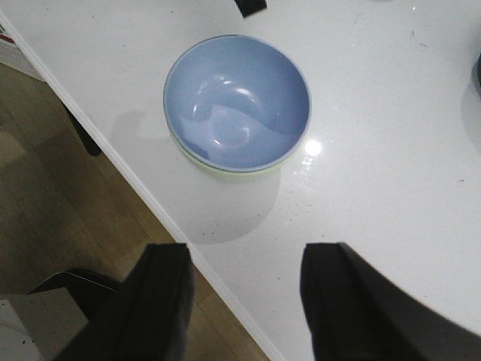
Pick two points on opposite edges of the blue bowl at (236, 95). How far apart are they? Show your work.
Real size ≈ 13.3 cm
Edges: (170, 71), (301, 136)
Apparent size = √((301 − 170)² + (136 − 71)²) = 146 px
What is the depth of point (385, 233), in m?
0.36
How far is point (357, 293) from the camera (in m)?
0.09
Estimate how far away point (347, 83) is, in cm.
44.6
